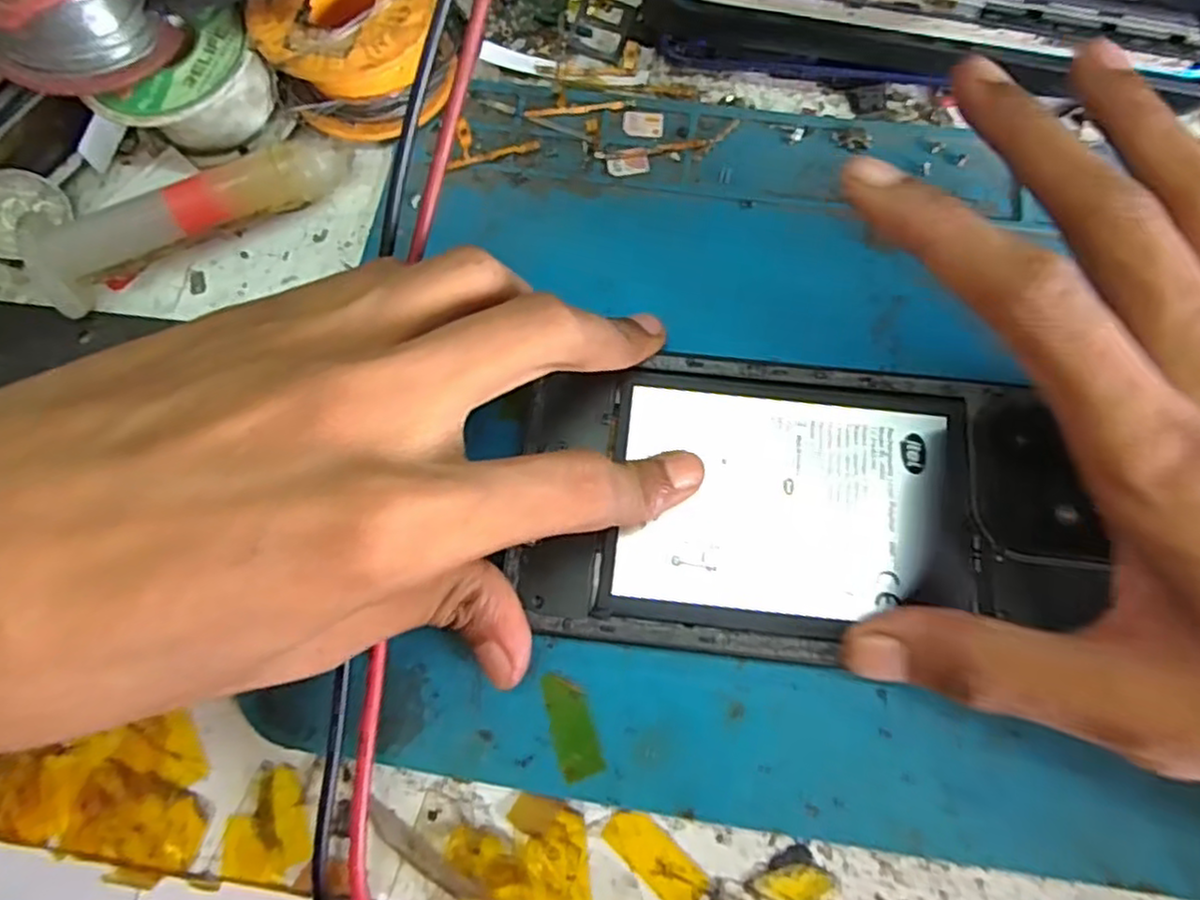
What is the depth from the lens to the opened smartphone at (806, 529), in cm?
17.9
